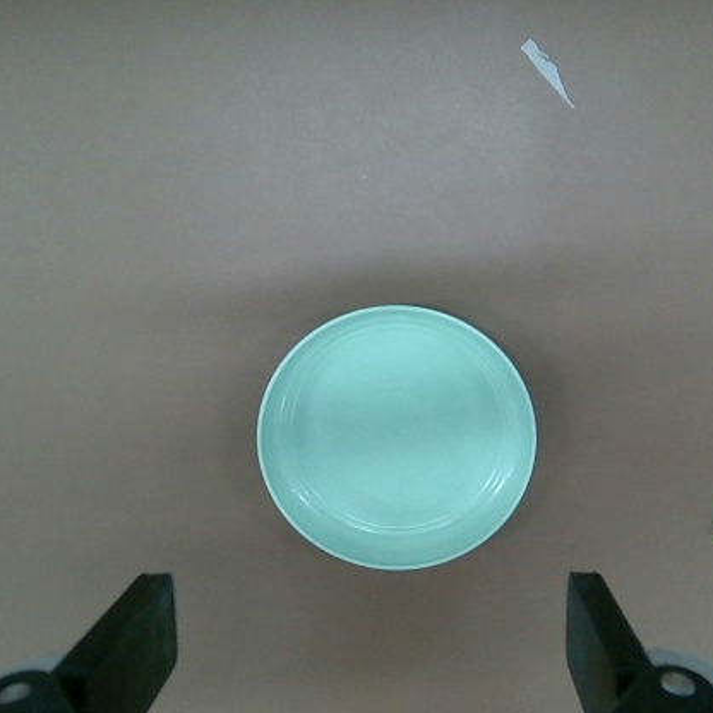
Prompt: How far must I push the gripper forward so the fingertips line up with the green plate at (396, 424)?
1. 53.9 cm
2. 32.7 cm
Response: 2

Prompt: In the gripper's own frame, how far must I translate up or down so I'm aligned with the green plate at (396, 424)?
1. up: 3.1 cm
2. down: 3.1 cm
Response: 2

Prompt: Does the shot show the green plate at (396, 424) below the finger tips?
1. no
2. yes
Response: 1

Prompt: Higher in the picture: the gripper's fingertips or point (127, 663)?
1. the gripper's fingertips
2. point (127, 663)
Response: 1

